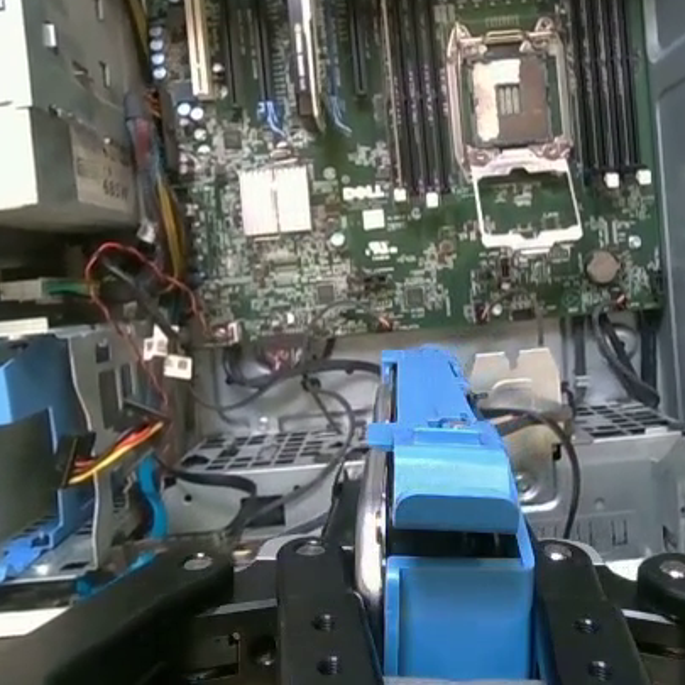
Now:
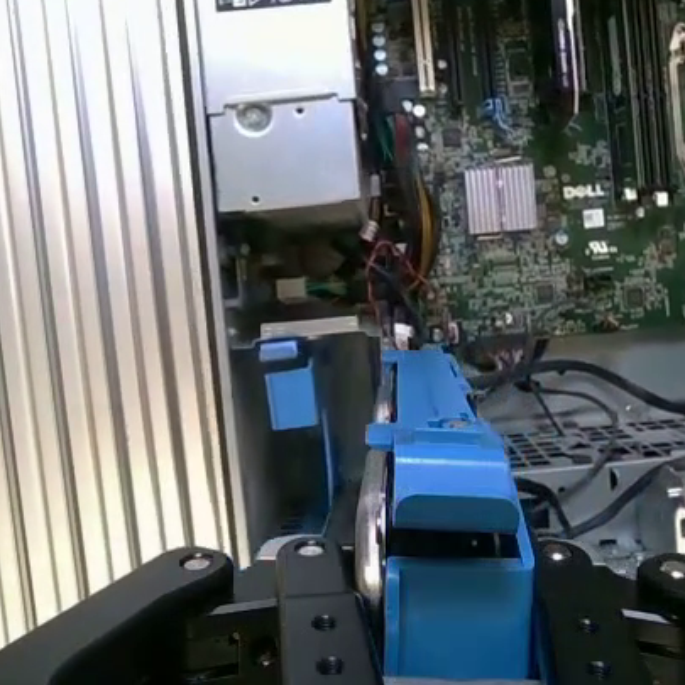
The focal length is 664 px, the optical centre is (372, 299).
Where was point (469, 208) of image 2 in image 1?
[244, 210]
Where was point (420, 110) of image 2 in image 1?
[198, 113]
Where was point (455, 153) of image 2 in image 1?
[236, 155]
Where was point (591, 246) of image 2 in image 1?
[371, 246]
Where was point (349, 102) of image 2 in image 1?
[25, 109]
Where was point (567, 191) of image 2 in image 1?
[347, 193]
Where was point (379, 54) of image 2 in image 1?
[157, 58]
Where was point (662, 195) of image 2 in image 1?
[431, 196]
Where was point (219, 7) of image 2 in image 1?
out of view
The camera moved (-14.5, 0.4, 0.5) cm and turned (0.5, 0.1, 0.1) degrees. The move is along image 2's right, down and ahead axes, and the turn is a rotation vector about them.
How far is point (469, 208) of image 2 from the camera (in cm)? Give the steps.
Same point in image 1: (244, 210)
Lens distortion: small
Corrected for the turn = (244, 210) rotated by (-0.5, -0.1, -0.1) degrees = (243, 216)
Parallax in x = 243 - 469 = -226 px
Pixels from centre = 243 - 372 = -129 px
Depth = (focal length · move right - pixels from centre · move ahead) / parallax = (664 · (-14.5) - (-129) · 0.5) / (-226) = (-9628 - (-64.5)) / (-226) = -9563.5 / (-226) = 42.3 cm
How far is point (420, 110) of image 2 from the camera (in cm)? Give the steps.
Same point in image 1: (198, 113)
Lens distortion: small
Corrected for the turn = (198, 113) rotated by (-0.5, -0.1, -0.1) degrees = (197, 119)
Parallax in x = 197 - 420 = -223 px
Pixels from centre = 197 - 372 = -175 px
Depth = (focal length · move right - pixels from centre · move ahead) / parallax = (664 · (-14.5) - (-175) · 0.5) / (-223) = (-9628 - (-87.5)) / (-223) = -9540.5 / (-223) = 42.8 cm
